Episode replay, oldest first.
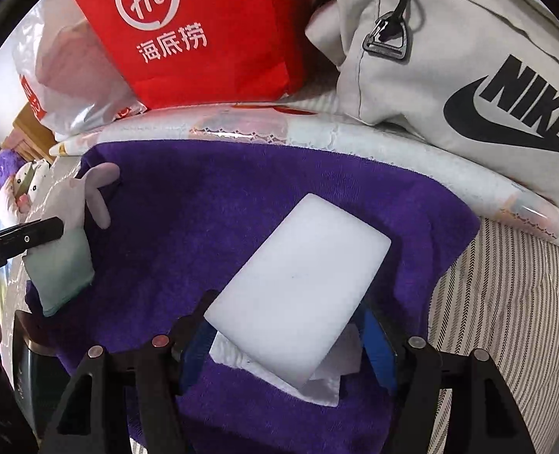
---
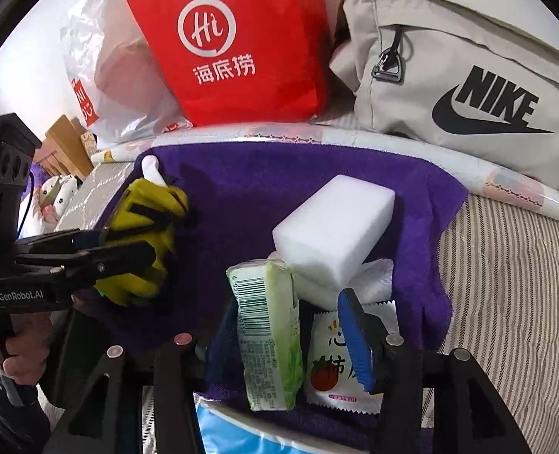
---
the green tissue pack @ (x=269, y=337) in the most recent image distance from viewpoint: 9.8 centimetres
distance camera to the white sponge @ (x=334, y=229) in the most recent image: 13.6 centimetres
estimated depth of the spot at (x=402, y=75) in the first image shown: 11.9 centimetres
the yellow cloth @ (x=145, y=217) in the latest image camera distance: 17.3 centimetres
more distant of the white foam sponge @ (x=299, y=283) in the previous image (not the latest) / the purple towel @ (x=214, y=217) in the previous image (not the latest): The purple towel
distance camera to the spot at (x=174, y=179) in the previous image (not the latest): 18.4 centimetres
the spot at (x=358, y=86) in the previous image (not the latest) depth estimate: 14.7 centimetres
